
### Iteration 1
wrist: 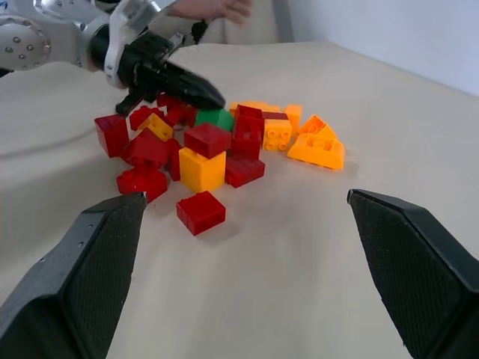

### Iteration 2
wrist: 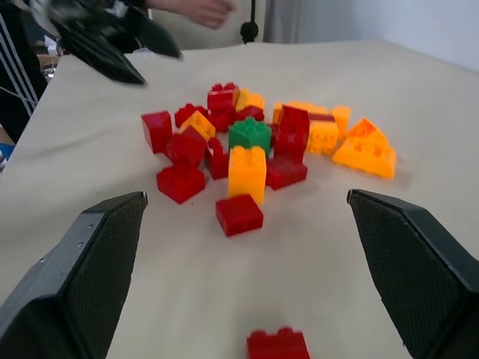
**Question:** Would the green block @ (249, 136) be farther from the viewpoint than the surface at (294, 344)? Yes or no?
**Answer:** yes

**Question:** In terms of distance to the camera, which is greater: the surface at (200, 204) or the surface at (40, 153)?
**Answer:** the surface at (40, 153)

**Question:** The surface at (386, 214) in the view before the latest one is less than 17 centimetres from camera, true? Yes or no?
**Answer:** yes

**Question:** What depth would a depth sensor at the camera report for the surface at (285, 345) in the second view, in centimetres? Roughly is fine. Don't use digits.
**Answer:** fifteen centimetres

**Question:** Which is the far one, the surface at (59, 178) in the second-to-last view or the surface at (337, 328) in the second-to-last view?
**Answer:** the surface at (59, 178) in the second-to-last view

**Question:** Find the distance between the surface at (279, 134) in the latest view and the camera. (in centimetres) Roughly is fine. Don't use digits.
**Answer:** thirty-one centimetres

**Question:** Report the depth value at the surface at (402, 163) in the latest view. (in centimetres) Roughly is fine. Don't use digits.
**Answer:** thirty-one centimetres

